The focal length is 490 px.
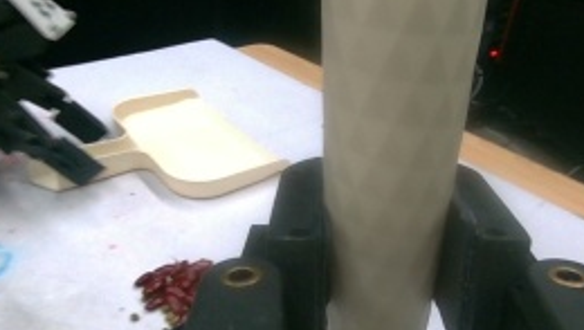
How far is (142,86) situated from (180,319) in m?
0.351

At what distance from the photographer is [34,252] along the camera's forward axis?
0.336 meters

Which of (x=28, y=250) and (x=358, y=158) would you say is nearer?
(x=358, y=158)

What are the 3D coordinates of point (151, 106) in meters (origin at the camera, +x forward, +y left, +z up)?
(0.523, 0.144, 0.060)

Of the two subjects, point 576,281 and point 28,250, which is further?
point 28,250

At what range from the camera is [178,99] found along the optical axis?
21.23 inches

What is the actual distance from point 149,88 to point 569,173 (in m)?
1.555

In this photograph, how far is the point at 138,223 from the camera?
36.8 cm

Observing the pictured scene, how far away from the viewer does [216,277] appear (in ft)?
0.234

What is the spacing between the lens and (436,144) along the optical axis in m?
0.075

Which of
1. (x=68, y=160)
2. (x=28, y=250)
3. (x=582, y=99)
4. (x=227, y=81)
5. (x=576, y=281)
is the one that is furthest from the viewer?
(x=582, y=99)

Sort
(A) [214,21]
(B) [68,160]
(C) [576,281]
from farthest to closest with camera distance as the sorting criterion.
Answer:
(A) [214,21], (B) [68,160], (C) [576,281]

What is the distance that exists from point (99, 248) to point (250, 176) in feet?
0.420

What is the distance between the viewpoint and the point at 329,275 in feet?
0.308

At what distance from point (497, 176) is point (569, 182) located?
9.3cm

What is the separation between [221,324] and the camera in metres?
0.062

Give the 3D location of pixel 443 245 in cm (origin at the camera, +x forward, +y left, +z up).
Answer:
(8.7, -2.8, -1.5)

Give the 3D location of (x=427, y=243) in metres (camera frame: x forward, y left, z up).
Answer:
(0.084, -0.024, -0.014)

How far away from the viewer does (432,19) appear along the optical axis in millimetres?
65

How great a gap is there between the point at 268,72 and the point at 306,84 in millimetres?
52

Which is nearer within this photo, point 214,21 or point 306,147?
point 306,147

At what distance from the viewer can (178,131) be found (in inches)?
19.21
